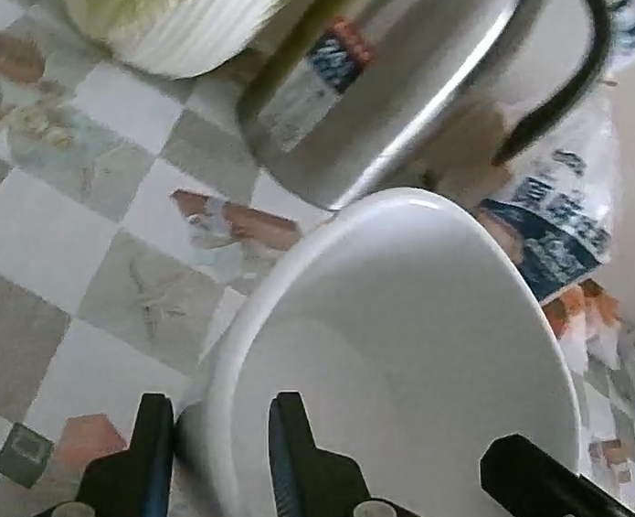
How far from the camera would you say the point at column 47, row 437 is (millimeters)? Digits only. 208
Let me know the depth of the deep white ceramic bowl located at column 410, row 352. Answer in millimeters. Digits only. 172
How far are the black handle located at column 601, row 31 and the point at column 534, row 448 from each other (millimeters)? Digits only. 242
